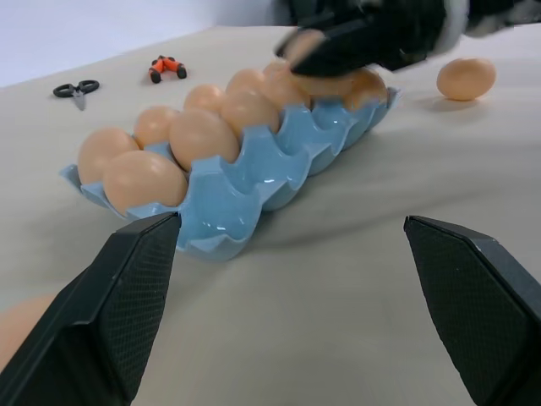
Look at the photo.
Let me know whether the spot at pixel (172,201) is farther from the camera than 9.2 centimetres.
yes
Let me know whether the spot at pixel (116,242) is farther from the camera than 10 centimetres.
no
Let me know whether the spot at pixel (64,97) is farther from the camera than 70 centimetres.
no
